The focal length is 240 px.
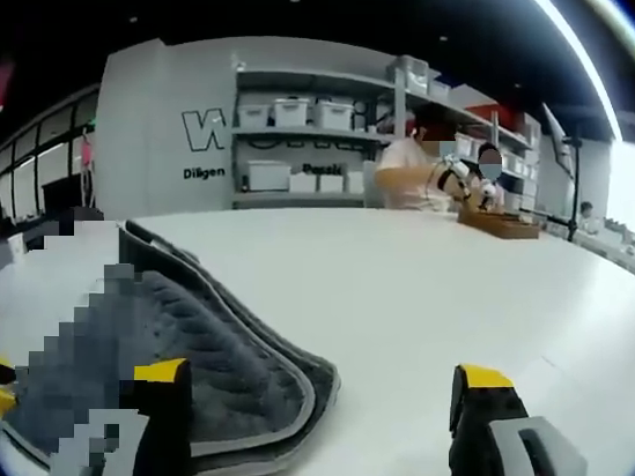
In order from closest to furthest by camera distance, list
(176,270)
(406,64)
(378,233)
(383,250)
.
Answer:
(176,270) → (383,250) → (378,233) → (406,64)

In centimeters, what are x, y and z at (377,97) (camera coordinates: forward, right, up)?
(243.8, 69.0, 163.3)

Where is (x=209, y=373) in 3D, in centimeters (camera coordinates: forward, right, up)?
(15.1, -8.2, -10.1)

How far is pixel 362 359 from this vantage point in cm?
19.3

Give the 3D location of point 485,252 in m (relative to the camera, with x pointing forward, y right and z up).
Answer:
(0.517, 0.426, -0.029)

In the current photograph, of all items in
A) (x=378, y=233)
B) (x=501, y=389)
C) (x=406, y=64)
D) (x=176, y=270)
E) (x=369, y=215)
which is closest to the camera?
(x=501, y=389)

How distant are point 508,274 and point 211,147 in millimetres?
2628

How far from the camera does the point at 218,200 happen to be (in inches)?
96.13

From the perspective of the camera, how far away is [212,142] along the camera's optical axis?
227.0 cm

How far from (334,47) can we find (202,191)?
228.5cm

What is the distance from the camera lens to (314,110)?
2.04 meters

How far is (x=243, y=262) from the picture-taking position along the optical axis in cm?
40.7

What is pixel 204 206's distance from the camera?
241.7 cm

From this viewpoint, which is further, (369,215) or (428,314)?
(369,215)

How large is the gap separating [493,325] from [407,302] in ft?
0.39

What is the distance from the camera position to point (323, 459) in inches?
3.98

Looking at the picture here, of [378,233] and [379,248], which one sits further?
[378,233]

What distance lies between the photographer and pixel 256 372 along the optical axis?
0.511 feet

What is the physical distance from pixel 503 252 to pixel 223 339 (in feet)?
2.23

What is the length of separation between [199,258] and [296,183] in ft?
5.96

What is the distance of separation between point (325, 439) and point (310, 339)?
0.362 ft

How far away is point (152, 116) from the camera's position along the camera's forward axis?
6.325 ft

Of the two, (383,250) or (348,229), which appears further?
(348,229)
